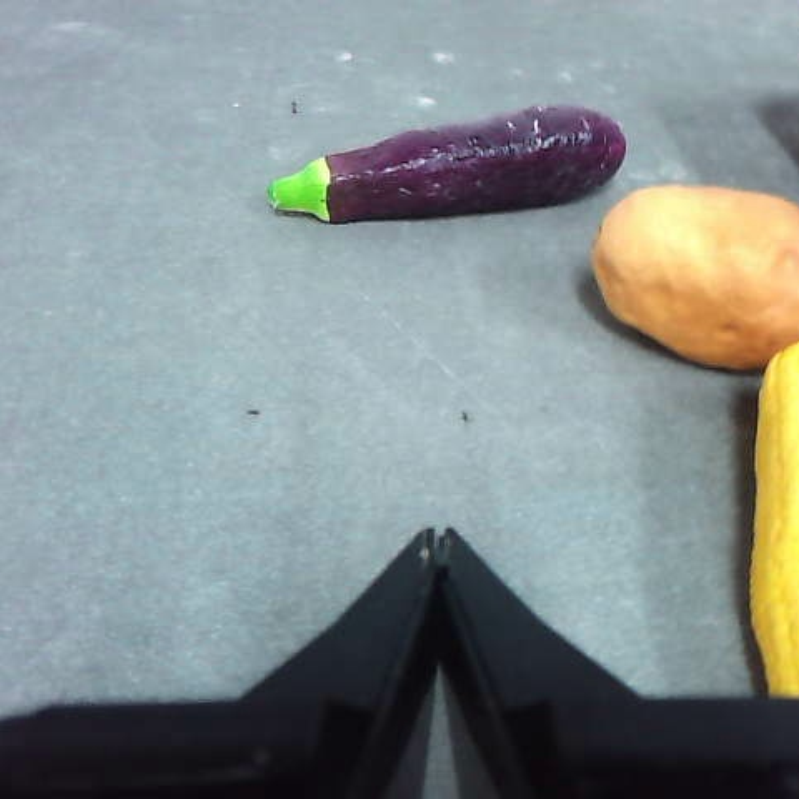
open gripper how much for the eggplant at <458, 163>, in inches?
1.6 in.
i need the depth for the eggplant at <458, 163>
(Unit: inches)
13.4 in.
